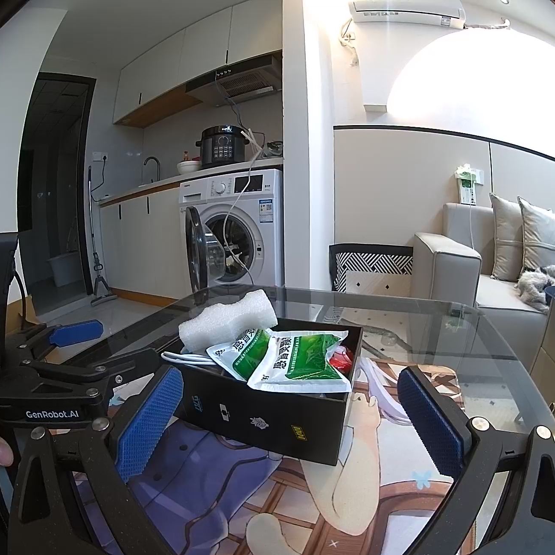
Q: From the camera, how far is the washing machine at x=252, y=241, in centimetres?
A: 123.8 cm
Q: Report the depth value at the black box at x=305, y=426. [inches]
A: 6.8 in
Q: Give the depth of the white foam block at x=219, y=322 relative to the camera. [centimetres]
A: 23.5 cm
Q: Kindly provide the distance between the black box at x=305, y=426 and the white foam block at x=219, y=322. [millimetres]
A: 120 mm
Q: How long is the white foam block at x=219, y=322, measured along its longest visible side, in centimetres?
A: 9.2 cm
